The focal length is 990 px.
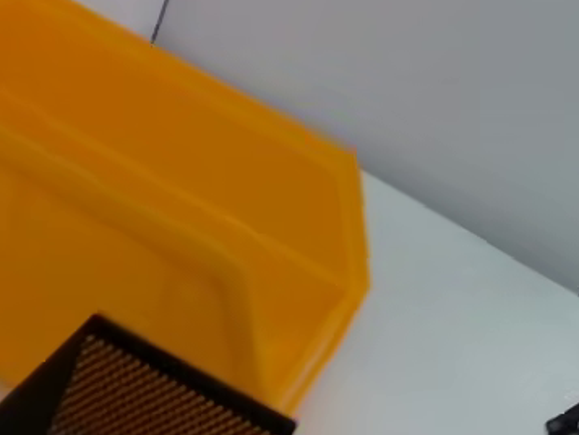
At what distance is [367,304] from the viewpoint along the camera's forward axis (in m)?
0.599

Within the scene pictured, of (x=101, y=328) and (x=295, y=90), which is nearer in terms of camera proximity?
(x=101, y=328)

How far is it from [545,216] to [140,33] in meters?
0.349

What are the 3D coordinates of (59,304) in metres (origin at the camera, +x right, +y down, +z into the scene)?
(-0.089, 0.034, 0.390)

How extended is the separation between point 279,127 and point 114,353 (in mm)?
186

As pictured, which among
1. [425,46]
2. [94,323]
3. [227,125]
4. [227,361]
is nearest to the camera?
[94,323]

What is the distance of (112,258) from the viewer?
0.370 meters

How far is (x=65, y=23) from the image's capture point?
0.484m

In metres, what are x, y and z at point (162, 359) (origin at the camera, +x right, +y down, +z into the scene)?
(-0.039, 0.044, 0.308)

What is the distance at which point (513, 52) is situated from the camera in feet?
2.373

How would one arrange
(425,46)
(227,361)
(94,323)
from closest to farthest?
(94,323), (227,361), (425,46)

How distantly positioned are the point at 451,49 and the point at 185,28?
21.8 cm

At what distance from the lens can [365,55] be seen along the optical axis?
763mm

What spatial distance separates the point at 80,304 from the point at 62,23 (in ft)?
0.533

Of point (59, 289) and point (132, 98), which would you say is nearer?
point (59, 289)

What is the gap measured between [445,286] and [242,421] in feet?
1.210

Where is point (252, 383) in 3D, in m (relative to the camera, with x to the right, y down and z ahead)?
(-0.014, 0.062, 0.365)

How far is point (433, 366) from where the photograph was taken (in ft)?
1.868

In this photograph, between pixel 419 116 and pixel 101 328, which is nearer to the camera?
pixel 101 328

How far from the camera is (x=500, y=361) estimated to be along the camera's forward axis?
60.3 cm

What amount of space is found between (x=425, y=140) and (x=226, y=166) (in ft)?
1.047

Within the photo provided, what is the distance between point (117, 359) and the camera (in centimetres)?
31.2

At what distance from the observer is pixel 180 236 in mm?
353
